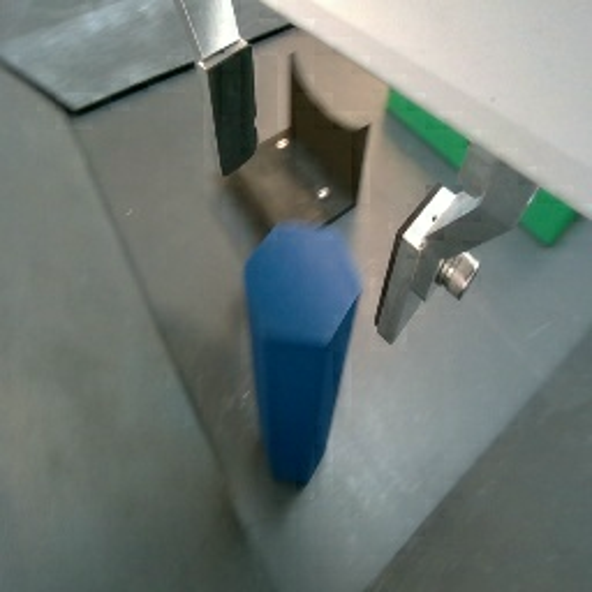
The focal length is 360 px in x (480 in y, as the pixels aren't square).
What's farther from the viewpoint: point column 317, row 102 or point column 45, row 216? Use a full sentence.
Of the pair point column 317, row 102 and point column 45, row 216, the one farther out is point column 317, row 102.
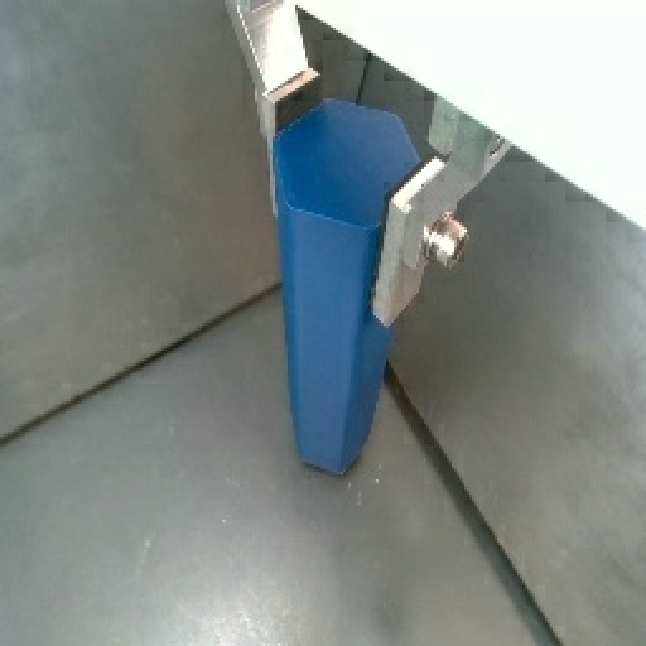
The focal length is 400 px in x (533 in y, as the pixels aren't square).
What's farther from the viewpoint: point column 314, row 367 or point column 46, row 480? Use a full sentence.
Of the pair point column 314, row 367 and point column 46, row 480, the one farther out is point column 46, row 480.
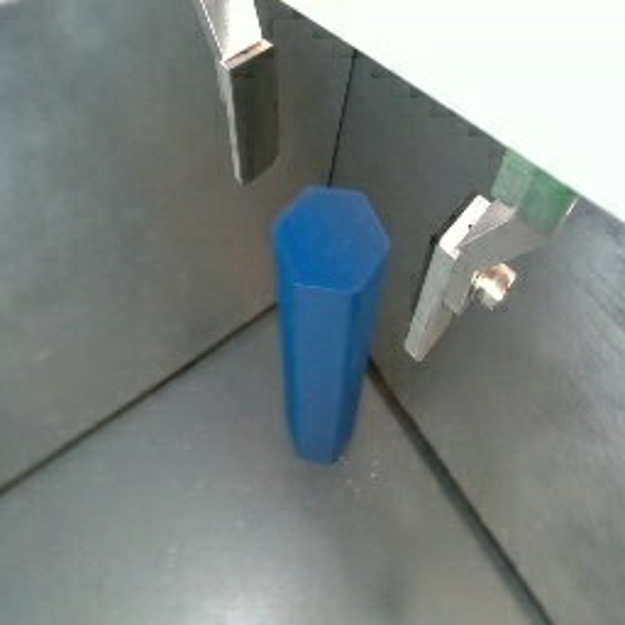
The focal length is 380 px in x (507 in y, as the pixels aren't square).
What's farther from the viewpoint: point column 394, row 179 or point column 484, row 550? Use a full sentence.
Of the pair point column 394, row 179 and point column 484, row 550, the one farther out is point column 394, row 179.
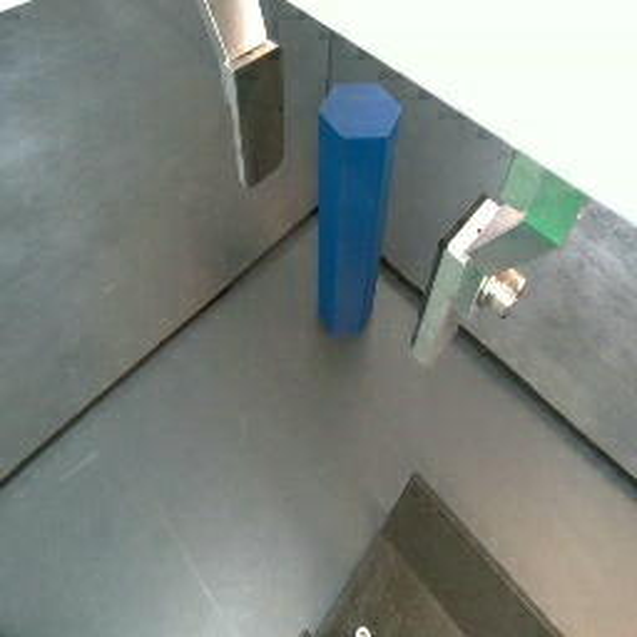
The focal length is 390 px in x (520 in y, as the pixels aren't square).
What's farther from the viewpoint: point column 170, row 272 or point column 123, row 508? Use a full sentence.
Of the pair point column 170, row 272 and point column 123, row 508, the one farther out is point column 170, row 272.
